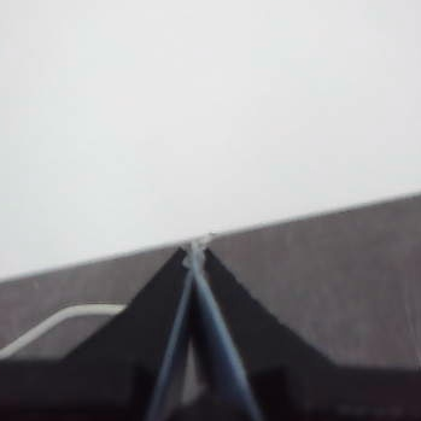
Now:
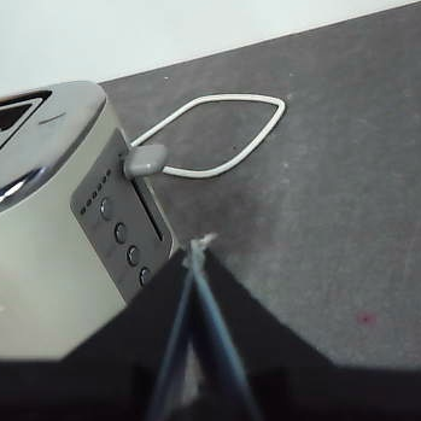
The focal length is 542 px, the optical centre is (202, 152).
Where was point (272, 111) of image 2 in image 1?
hidden
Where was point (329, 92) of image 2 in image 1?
hidden
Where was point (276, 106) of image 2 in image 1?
hidden
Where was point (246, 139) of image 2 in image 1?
hidden
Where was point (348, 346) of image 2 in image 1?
out of view
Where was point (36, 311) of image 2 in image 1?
out of view
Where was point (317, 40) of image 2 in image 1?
hidden
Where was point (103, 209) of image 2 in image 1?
out of view
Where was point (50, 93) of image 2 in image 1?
out of view
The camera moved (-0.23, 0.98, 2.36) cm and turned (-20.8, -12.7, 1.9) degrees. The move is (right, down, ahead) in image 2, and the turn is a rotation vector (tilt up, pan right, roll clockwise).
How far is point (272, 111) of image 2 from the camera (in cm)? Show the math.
Match in image 1: hidden, so can't triangulate
Estimated depth ≈ 63.1 cm
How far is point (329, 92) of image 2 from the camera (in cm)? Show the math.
Match in image 1: hidden, so can't triangulate
Estimated depth ≈ 62.3 cm
